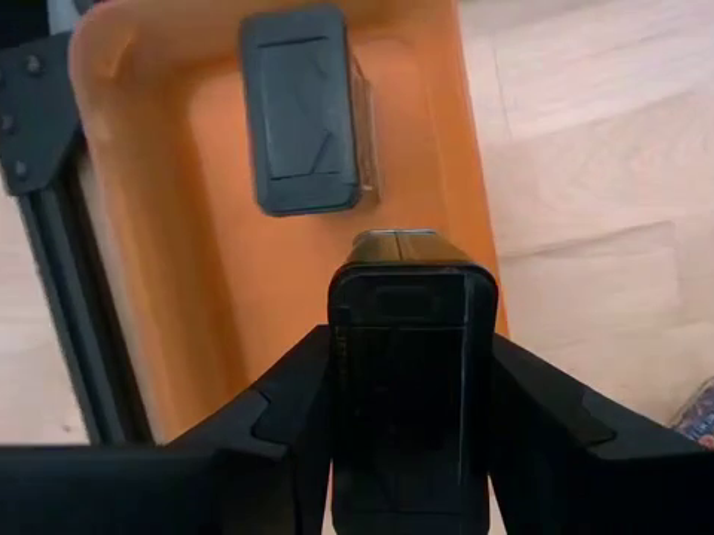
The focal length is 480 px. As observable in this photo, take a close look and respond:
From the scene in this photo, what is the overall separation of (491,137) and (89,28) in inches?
5.98

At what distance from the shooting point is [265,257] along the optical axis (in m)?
0.222

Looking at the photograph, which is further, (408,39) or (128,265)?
(408,39)

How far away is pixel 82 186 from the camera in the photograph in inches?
8.71

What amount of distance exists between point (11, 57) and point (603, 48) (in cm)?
24.3

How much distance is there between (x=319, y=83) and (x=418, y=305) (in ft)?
0.245

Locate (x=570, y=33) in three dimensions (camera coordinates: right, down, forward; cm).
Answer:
(8.6, -9.4, 19.4)

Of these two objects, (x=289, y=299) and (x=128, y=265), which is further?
(x=289, y=299)

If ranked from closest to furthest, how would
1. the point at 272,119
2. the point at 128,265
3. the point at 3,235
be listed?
the point at 272,119, the point at 128,265, the point at 3,235

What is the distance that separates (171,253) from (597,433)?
168 mm

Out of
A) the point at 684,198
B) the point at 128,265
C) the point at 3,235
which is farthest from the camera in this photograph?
the point at 3,235

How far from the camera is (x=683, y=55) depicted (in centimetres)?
19.0

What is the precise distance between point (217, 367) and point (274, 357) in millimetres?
29

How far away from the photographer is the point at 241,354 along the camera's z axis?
22.7 centimetres

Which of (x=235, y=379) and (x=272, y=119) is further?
(x=235, y=379)

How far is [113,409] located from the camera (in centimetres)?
22.2

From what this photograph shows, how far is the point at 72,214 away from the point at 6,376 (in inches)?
4.09

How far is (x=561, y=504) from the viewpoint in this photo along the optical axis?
0.215 ft

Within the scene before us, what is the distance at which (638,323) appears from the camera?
20.7 centimetres

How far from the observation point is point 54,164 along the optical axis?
204 millimetres

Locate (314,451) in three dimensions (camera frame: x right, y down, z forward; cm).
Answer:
(-0.7, 2.9, 7.5)

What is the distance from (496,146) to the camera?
20.4 centimetres

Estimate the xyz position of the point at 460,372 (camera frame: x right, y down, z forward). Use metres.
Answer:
(0.019, 0.019, 0.087)
